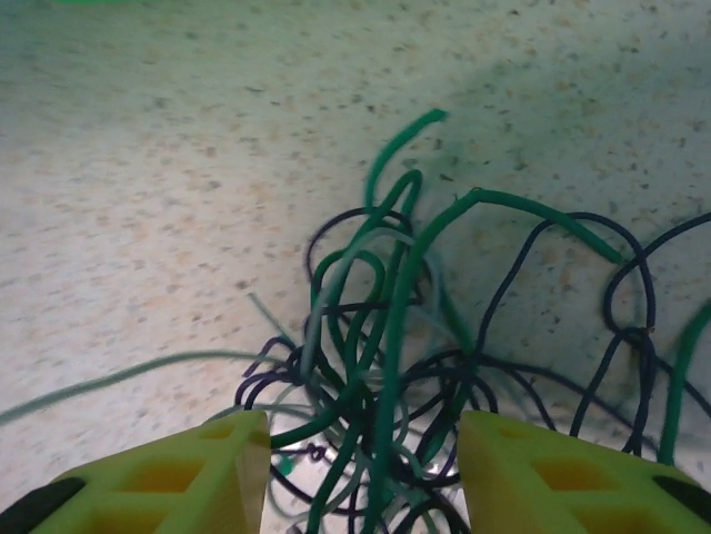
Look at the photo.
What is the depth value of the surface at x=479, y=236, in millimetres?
The camera is 126 mm from the surface at x=479, y=236.
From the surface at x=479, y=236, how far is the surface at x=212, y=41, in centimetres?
Just about 11.3 cm.
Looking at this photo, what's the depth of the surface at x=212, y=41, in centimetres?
15.0 cm or so.
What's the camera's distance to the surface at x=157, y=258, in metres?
That's 0.163 m.
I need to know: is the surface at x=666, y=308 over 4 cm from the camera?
Yes.
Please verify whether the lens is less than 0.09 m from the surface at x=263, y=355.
No.
